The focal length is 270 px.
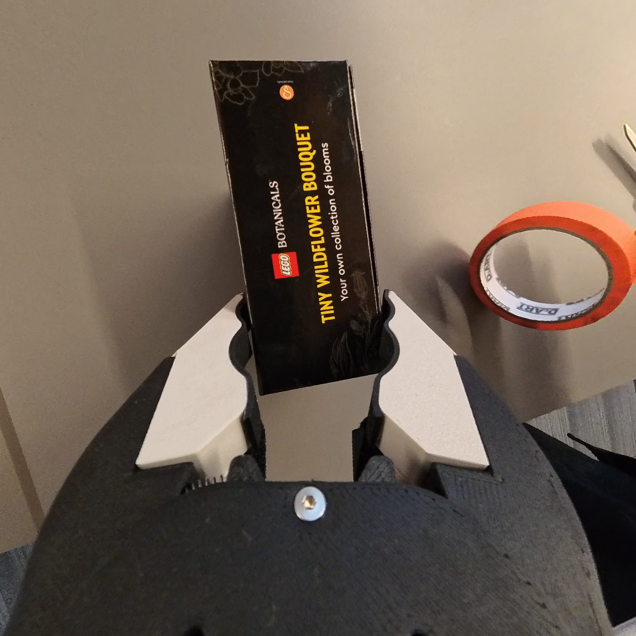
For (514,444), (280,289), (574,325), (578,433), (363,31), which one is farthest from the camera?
(578,433)

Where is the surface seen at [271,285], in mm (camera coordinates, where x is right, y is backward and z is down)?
(-18, -107, -13)

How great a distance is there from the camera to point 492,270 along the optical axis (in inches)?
9.27

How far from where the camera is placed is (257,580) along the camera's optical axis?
0.041 metres

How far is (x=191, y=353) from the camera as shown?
92 millimetres

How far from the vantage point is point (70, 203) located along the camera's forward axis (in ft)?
0.626

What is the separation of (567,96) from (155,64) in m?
0.380

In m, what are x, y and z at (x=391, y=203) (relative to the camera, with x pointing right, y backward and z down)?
(0.065, -0.236, -0.101)

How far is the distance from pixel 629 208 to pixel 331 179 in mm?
379

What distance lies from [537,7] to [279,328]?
0.410 metres

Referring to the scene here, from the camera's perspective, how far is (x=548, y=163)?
266 mm

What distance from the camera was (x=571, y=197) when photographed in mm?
272

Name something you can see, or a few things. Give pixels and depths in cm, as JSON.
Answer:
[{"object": "black cardboard box", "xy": [292, 206], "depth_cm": 10.7}, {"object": "grey table", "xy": [103, 172], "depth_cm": 19.4}]

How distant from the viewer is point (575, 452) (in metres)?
0.285

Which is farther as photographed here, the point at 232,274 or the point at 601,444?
the point at 601,444

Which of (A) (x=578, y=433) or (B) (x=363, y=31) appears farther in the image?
(A) (x=578, y=433)

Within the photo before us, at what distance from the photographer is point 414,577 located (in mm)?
42

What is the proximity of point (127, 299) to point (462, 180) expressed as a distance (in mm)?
304
